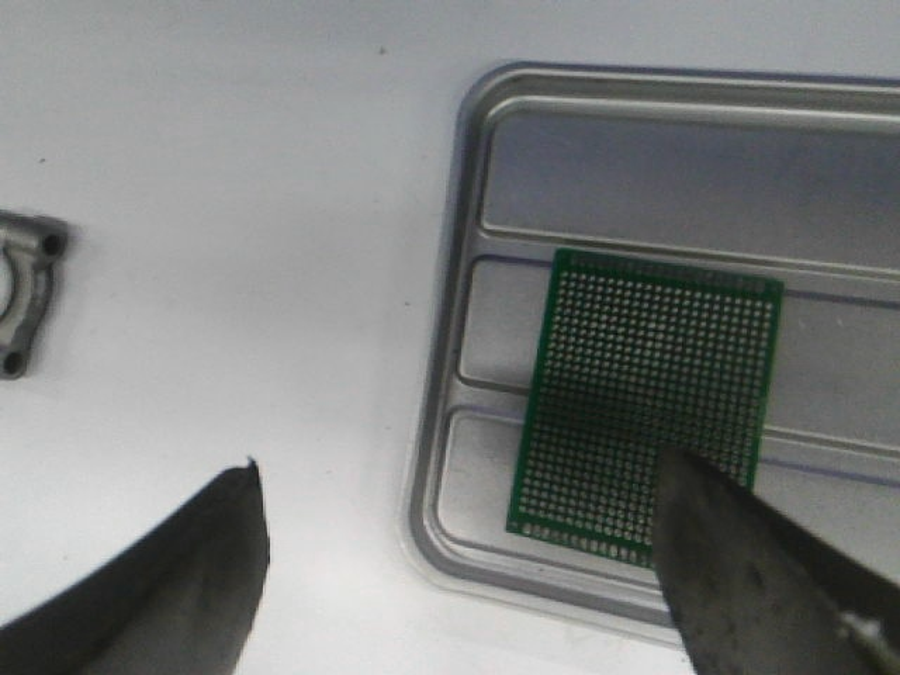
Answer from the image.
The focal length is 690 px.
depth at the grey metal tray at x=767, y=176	19.1 centimetres.
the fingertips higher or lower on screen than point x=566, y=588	Higher.
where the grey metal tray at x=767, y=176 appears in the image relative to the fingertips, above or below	Above.
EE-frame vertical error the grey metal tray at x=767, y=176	4.1 centimetres up.
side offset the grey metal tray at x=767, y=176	8.4 centimetres to the right.
